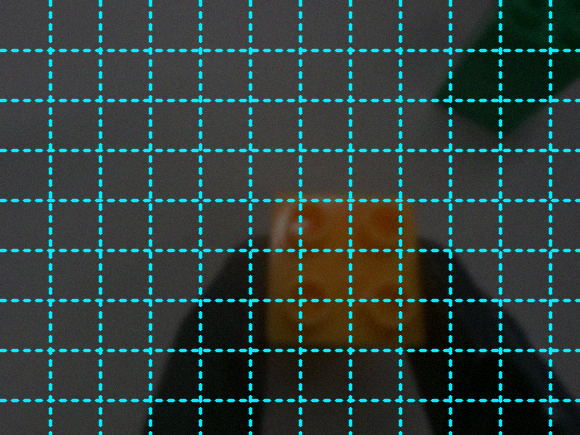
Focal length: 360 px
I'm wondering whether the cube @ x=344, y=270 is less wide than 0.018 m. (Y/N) N.
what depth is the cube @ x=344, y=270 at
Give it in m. It's about 0.079 m away.
